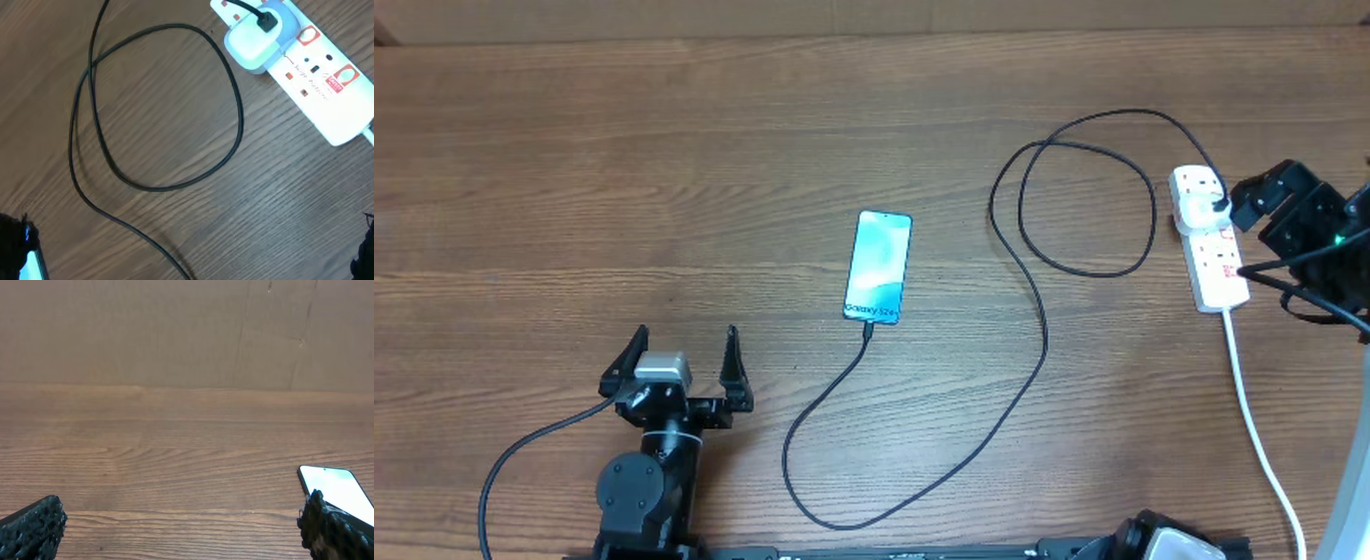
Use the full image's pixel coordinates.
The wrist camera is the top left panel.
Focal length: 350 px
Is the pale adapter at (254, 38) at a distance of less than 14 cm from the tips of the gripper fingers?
No.
